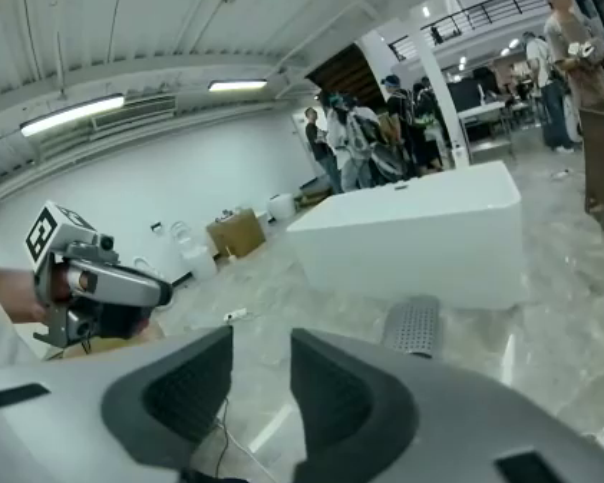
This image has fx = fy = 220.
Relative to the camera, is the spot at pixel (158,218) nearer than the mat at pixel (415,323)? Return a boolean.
false
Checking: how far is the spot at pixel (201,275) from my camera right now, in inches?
117.3 inches
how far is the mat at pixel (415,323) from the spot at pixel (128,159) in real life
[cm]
381.0 centimetres
